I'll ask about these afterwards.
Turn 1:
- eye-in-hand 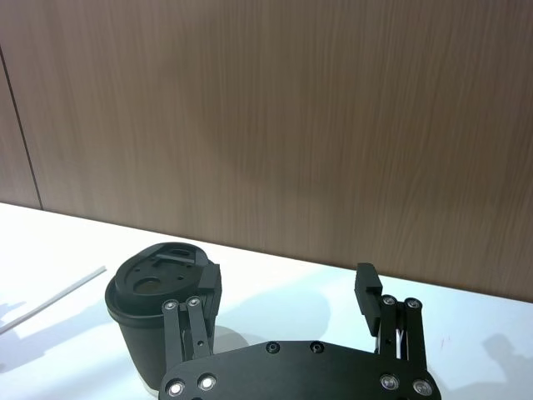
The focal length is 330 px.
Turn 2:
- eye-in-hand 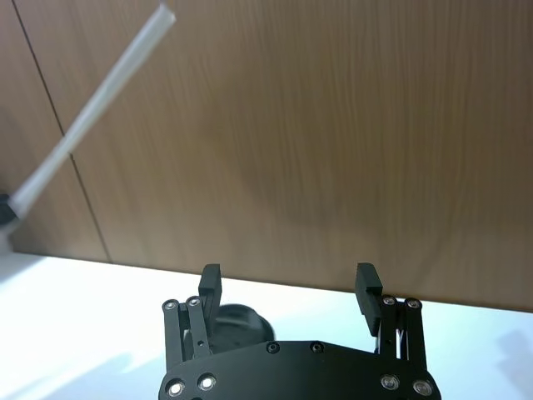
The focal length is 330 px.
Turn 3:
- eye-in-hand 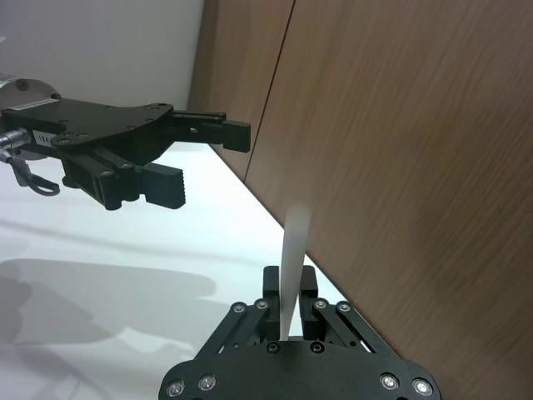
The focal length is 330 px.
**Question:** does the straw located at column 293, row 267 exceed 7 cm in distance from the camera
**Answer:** yep

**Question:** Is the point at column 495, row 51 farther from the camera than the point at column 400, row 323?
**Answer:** nope

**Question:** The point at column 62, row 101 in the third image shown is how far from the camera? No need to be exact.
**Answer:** roughly 23 cm

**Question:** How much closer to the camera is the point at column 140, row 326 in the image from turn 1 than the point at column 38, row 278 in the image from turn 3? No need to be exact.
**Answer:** 16 cm

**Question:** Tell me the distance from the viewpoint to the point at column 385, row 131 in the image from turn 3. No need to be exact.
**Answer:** roughly 42 cm

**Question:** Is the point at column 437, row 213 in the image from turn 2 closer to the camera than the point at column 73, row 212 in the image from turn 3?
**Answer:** yep

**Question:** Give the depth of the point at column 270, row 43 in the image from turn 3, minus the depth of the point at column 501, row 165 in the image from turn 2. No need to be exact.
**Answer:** 26 cm

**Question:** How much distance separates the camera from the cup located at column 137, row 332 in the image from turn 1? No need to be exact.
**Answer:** roughly 23 cm

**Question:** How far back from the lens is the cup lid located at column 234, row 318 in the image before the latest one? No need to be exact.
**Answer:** roughly 30 cm

